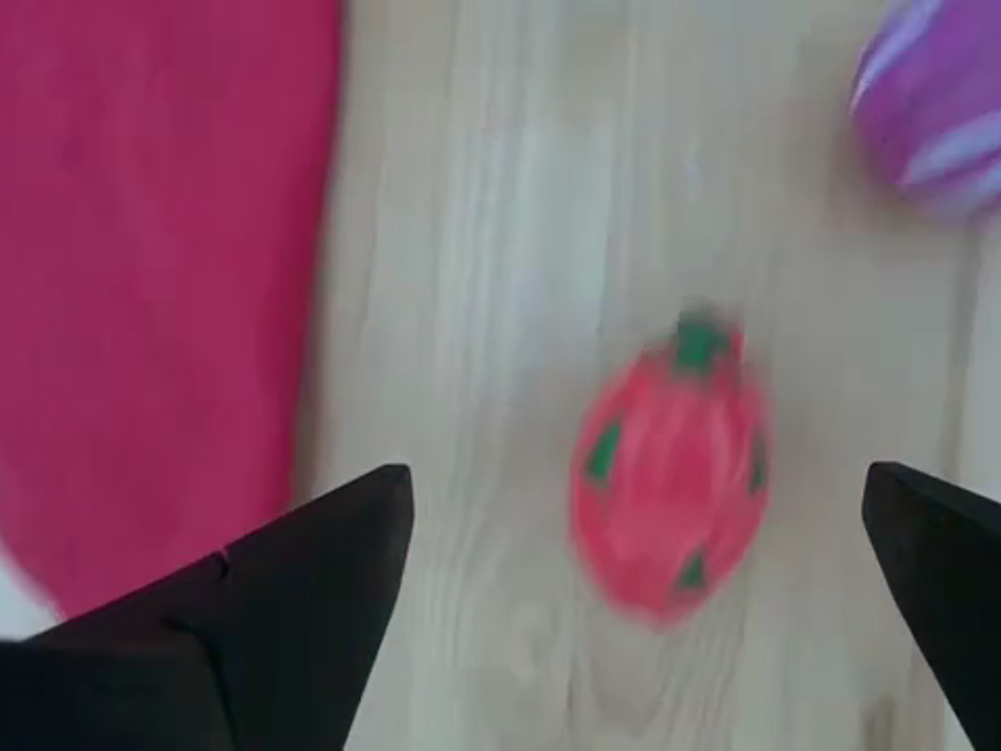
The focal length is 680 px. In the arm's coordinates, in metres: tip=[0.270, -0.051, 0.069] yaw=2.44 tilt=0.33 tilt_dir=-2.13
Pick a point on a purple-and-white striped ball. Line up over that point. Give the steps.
Purple-and-white striped ball: pixel (979, 97)
Where the gripper would land: (639, 469)
Gap right in the picture ≈ 0.067 m
Gap up in the picture ≈ 0.075 m
Picture right, in the arm's axes = (cos(yaw), sin(yaw)) = (cos(2.44), sin(2.44)) = (-0.764, 0.645)
Picture up, in the arm's axes = (-sin(yaw), cos(yaw)) = (-0.645, -0.764)
Move = gap right × picture right + gap up × picture up = 0.067 × (-0.764, 0.645) + 0.075 × (-0.645, -0.764) = (-0.100, -0.014) m
Target = tip + move = (0.270, -0.051) + (-0.100, -0.014) = (0.170, -0.065) m
Length of the move = √((-0.100)² + (-0.014)²) = 0.101 m
Lined up before moving (within 0.02 m)? 0.101 ≥ 0.02, so no
